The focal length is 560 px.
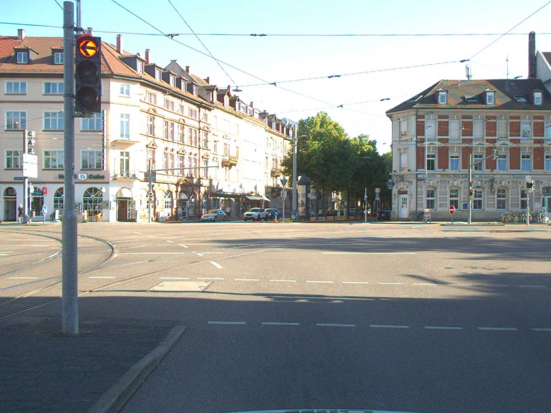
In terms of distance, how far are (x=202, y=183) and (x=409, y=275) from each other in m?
63.8

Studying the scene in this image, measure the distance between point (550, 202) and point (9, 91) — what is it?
5738 centimetres

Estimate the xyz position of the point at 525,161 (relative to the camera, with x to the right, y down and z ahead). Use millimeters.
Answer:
(28635, -4850, 62523)

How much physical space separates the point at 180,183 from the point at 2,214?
19.5 meters

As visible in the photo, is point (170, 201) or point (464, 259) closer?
point (464, 259)

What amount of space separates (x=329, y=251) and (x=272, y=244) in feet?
9.80

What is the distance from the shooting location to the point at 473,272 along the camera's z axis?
40.5ft

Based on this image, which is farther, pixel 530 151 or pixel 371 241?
pixel 530 151

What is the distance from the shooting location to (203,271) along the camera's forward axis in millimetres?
11793

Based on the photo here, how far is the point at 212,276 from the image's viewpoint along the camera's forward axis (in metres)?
10.9

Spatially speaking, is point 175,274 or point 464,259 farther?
point 464,259

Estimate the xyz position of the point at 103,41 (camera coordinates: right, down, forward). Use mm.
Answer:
(-1892, -1731, 6192)

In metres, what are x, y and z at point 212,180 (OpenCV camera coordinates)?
(-8.70, -3.44, 76.91)

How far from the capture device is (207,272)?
38.0 ft

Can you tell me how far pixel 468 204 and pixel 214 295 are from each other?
156 feet

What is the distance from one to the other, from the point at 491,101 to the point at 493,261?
4809 cm

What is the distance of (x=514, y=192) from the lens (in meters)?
57.0

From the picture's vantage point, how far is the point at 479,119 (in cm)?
5722

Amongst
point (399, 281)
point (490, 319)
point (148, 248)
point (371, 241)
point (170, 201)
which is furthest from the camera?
point (170, 201)

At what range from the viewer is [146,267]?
1260 centimetres

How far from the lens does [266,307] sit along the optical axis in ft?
26.7

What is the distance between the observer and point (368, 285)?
10.3 meters

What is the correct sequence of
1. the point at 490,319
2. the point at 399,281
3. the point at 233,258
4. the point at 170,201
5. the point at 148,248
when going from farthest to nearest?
the point at 170,201
the point at 148,248
the point at 233,258
the point at 399,281
the point at 490,319
